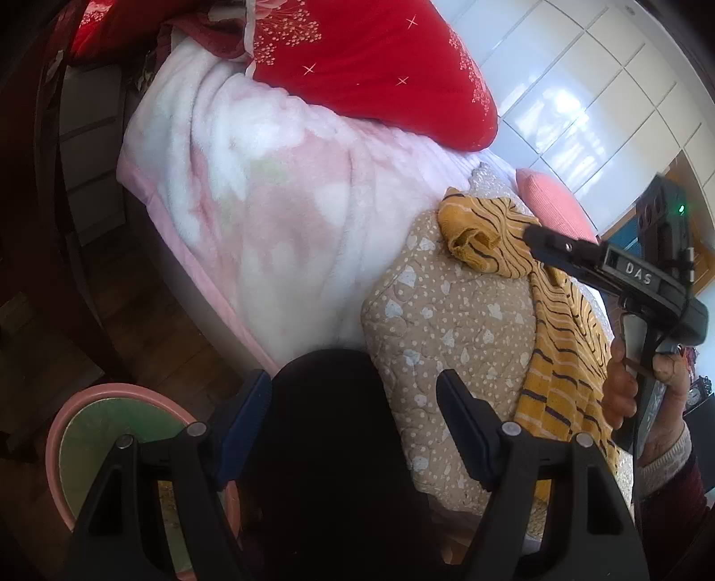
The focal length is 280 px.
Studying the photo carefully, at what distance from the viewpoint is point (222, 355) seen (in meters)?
0.552

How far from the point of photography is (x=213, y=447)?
0.063 meters

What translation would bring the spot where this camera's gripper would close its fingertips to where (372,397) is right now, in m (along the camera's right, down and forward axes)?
(0.014, 0.041, 0.071)

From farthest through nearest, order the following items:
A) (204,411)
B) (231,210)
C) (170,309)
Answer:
(170,309), (204,411), (231,210)

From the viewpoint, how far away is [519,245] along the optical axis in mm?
368

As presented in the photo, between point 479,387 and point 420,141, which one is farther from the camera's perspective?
point 420,141

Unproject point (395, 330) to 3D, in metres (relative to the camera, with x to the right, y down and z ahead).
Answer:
(0.029, 0.022, 0.190)

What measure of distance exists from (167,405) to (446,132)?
61.1cm

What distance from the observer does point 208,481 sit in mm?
51

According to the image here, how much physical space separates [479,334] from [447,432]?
0.287ft

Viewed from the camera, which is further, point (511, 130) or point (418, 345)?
point (511, 130)

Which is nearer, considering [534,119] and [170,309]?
[170,309]

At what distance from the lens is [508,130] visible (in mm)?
1689

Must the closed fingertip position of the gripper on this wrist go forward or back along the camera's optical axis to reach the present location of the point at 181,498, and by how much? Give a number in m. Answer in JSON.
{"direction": "back", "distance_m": 0.088}

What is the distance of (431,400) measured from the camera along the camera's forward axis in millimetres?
177

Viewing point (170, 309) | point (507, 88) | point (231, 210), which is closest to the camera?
point (231, 210)

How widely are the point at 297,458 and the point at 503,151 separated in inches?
97.86

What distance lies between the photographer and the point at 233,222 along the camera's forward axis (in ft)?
0.847

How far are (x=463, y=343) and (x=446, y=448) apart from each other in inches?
3.41

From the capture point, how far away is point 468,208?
0.805ft

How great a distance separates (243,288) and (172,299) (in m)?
0.423

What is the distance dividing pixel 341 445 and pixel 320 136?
27.0 centimetres

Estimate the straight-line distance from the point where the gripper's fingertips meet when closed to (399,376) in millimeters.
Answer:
61

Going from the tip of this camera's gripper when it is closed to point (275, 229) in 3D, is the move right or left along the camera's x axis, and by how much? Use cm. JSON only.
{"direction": "left", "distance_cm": 7.2}

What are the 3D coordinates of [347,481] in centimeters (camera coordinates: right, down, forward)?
(-0.5, 13.0, 16.5)

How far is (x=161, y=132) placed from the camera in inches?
8.23

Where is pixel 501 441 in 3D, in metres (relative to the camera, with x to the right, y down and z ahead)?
(0.044, 0.042, 0.065)
